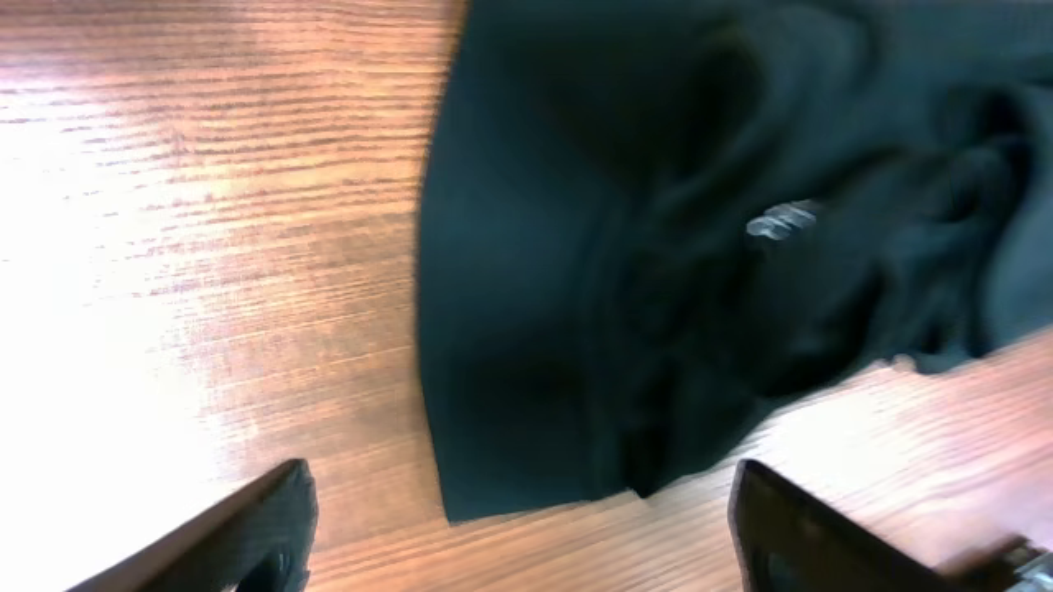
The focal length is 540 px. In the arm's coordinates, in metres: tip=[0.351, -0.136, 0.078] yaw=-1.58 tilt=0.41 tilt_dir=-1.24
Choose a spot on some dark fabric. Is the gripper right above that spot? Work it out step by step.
Dark fabric: at (660, 124)
Spot straight below the gripper: (419, 317)
Gap right in the image ≈ 0.086 m
Gap up in the image ≈ 0.062 m
Image right, in the arm's axes = (cos(yaw), sin(yaw)) = (cos(-1.58), sin(-1.58)) = (-0.009, -1.000)
Image up, in the arm's axes = (-sin(yaw), cos(yaw)) = (1.000, -0.009)
Move = gap right × image right + gap up × image up = 0.086 × (-0.009, -1.000) + 0.062 × (1.000, -0.009) = (0.061, -0.087) m
New position = tip + move = (0.351, -0.136) + (0.061, -0.087) = (0.412, -0.223) m
Distance to move = √(0.061² + (-0.087)²) = 0.106 m
Lined up (within 0.02 m)? 0.106 ≥ 0.02, so no
